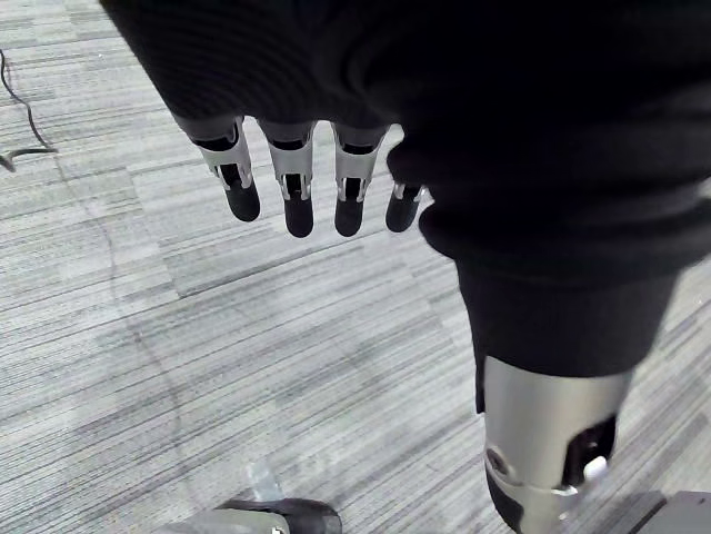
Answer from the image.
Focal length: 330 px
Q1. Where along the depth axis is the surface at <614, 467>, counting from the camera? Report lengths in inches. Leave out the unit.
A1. 26.7

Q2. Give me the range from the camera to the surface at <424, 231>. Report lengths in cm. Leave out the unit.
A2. 8.9

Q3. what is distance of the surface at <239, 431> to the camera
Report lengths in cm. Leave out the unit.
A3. 53.9

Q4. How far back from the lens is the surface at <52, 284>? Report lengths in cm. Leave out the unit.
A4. 51.2

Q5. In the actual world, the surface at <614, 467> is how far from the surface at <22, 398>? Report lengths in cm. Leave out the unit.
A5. 103.5

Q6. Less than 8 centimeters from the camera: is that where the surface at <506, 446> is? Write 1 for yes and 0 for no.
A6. 0

